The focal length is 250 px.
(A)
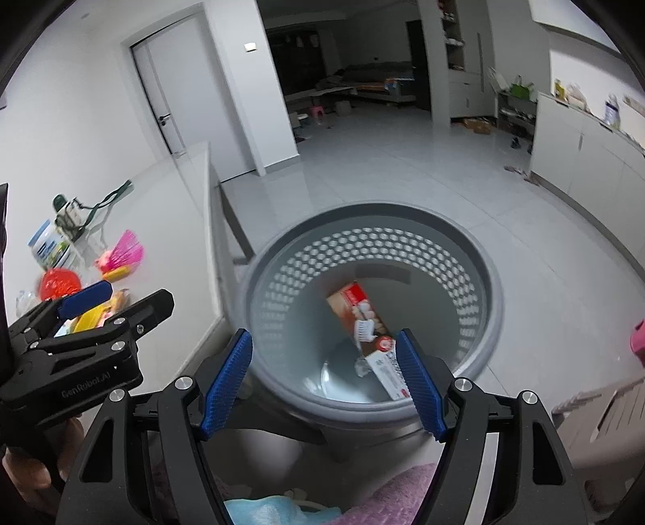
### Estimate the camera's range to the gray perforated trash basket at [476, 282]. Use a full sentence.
Along the camera's viewing axis, the gray perforated trash basket at [476, 282] is 0.7 ft out.

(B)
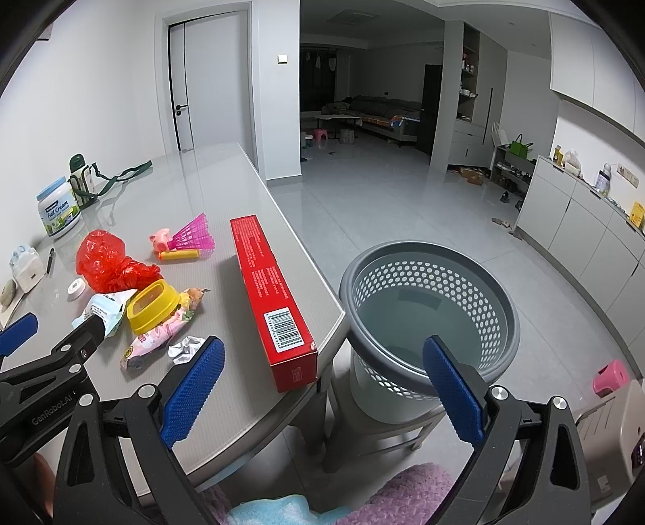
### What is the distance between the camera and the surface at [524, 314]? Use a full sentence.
Seen from the camera, the surface at [524, 314] lies at a depth of 3.8 ft.

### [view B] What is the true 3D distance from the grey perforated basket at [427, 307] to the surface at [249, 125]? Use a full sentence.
The segment joining the grey perforated basket at [427, 307] and the surface at [249, 125] has a length of 8.1 ft.

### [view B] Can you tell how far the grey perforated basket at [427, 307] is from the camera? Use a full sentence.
The grey perforated basket at [427, 307] is at a depth of 1.5 ft.

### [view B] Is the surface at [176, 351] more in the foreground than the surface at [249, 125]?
Yes

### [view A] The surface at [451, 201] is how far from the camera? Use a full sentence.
Measured from the camera, the surface at [451, 201] is 4.7 ft away.

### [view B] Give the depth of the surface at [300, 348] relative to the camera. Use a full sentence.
The surface at [300, 348] lies at roughly 0.5 ft from the camera.

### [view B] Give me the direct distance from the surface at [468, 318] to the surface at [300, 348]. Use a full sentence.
Measured point to point, the surface at [468, 318] and the surface at [300, 348] are 1.2 ft apart.

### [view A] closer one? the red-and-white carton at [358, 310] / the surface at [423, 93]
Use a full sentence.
When the red-and-white carton at [358, 310] and the surface at [423, 93] are compared by distance to the camera, the closer is the red-and-white carton at [358, 310].

